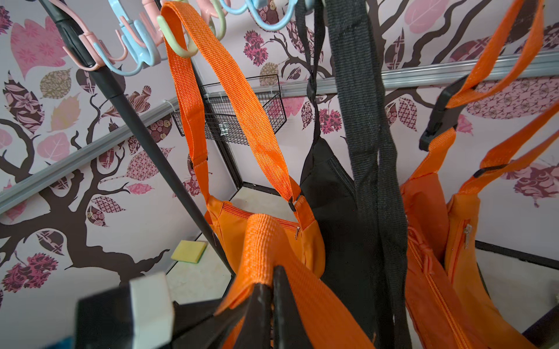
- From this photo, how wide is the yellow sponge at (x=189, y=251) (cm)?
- The width of the yellow sponge at (x=189, y=251) is 7.0 centimetres.
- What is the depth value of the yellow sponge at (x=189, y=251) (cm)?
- The estimated depth of the yellow sponge at (x=189, y=251) from the camera is 71.9 centimetres.
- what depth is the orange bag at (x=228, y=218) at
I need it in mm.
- In this image, the depth of the orange bag at (x=228, y=218) is roughly 396 millimetres.
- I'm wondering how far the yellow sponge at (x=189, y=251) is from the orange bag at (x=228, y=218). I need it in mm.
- The actual distance between the orange bag at (x=228, y=218) and the yellow sponge at (x=189, y=251) is close to 432 millimetres.
